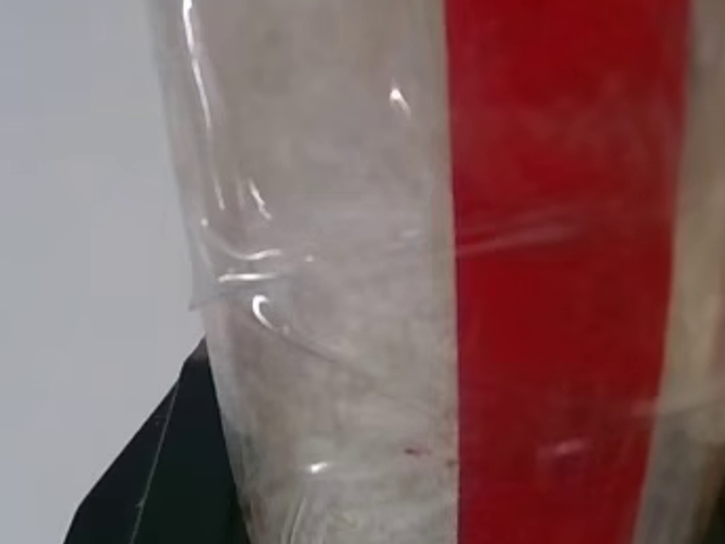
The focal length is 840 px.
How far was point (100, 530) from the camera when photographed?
65mm

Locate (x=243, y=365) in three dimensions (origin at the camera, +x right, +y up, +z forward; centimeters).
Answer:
(-1.0, -0.8, 6.8)

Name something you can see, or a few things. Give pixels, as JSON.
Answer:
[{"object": "red label strip", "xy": [561, 264]}]

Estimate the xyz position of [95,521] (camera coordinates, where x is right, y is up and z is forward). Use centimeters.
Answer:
(-2.1, -2.0, 6.5)

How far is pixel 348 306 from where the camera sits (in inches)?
2.51

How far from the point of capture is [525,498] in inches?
2.54

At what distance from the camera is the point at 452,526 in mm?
66

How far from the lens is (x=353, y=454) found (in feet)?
0.215

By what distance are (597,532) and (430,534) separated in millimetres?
13

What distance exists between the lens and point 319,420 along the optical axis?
6.6 cm

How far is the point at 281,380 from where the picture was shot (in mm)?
67

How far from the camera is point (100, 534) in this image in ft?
0.211

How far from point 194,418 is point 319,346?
1.6 cm
